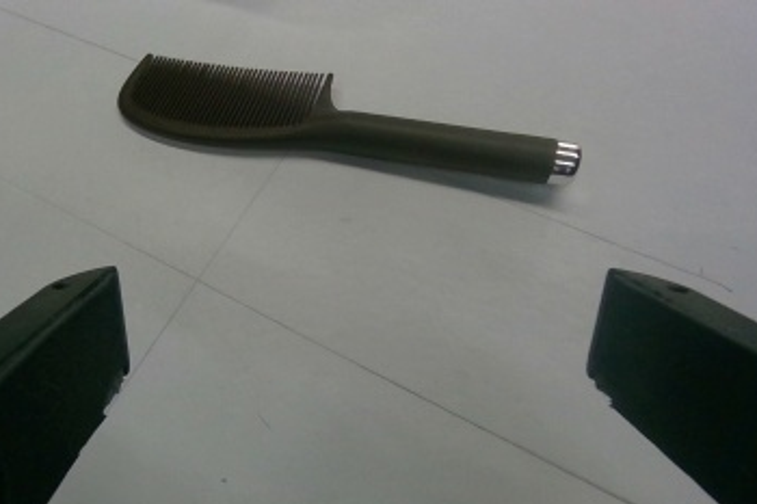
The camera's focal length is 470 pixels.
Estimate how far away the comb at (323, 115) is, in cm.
22.2
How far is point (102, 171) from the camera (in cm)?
22.4
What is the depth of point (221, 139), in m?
0.220
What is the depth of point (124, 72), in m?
0.252
